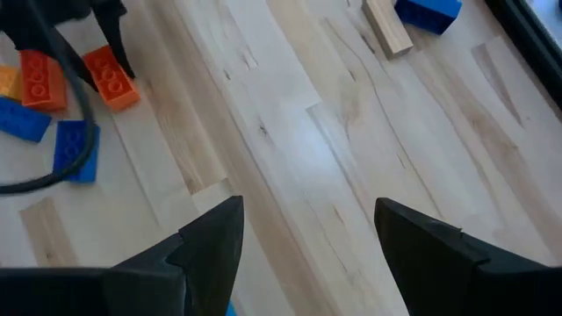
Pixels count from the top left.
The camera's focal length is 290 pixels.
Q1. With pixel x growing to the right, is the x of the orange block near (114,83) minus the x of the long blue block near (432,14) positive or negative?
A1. negative

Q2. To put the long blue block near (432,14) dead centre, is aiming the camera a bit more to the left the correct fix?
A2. no

